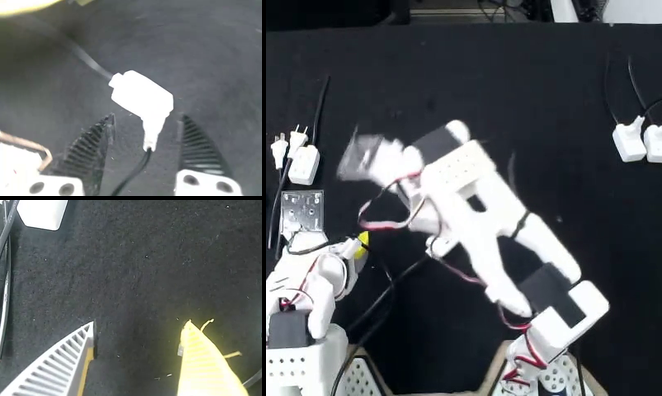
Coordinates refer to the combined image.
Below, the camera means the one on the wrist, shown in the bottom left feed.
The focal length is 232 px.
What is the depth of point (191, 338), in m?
0.112
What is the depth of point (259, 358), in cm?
17.1
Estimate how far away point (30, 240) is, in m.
0.205
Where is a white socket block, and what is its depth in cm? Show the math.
Location: (44, 200)
Endpoints: (18, 203), (66, 203)
Apparent size = 66 - 18 = 48 px
Actual size ≈ 3.9 cm
Distance = focal length * actual size / apparent size = 232 * 3.9 / 48 = 18.8 cm
